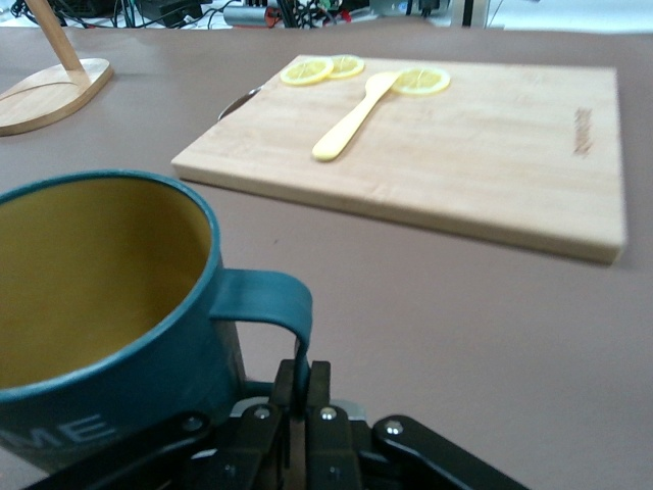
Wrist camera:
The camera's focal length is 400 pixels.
Looking through the camera, the spot at pixel 542,306 is about 8.3 in away.
Looking at the spot at pixel 201,431 and the spot at pixel 630,464, the camera sits closer to the spot at pixel 201,431.
The distance from the spot at pixel 542,306 to the spot at pixel 201,431 is 7.1 in.
Out of the spot at pixel 250,254 and the spot at pixel 539,466, closest to the camera is the spot at pixel 539,466.
